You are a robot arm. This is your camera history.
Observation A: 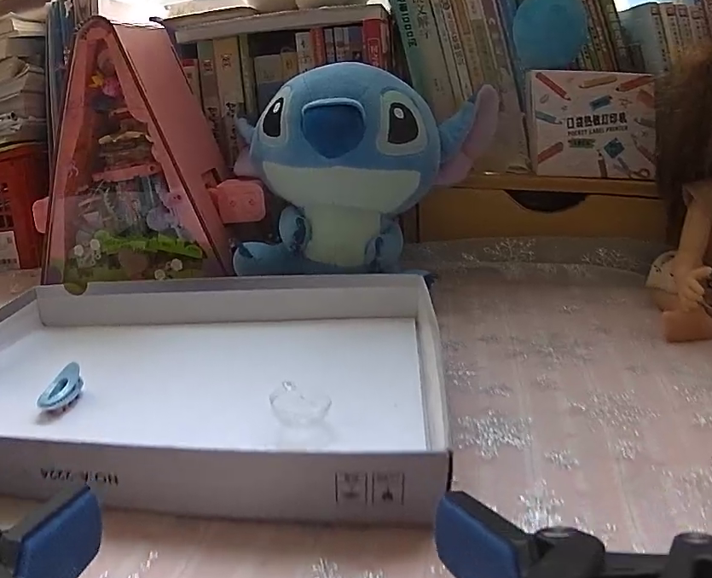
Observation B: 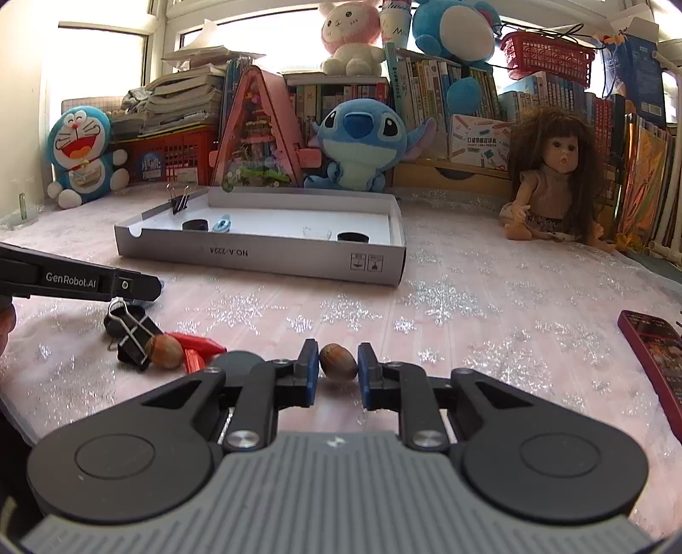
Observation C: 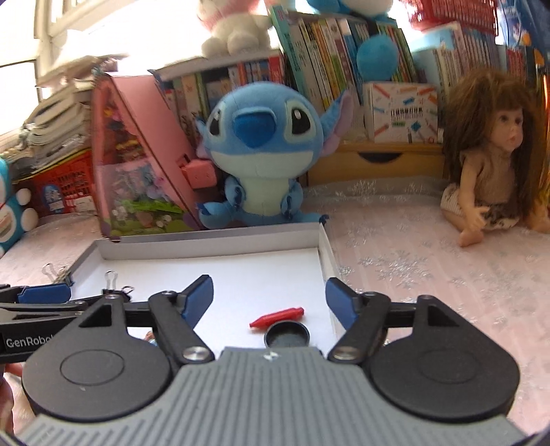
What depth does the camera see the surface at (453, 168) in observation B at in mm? 550 millimetres
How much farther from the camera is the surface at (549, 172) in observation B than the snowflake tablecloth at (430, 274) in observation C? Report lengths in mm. 198 millimetres
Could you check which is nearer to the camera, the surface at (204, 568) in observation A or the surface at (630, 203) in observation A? the surface at (204, 568) in observation A
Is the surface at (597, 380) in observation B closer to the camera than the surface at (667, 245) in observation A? yep
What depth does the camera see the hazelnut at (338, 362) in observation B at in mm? 134 millimetres
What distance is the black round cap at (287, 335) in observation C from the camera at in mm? 178 millimetres
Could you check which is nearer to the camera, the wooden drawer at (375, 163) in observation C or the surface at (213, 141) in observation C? the surface at (213, 141) in observation C
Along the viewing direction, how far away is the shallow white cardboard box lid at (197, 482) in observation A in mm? 237 millimetres
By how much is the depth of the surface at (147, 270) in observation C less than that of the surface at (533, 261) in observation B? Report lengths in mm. 62 millimetres
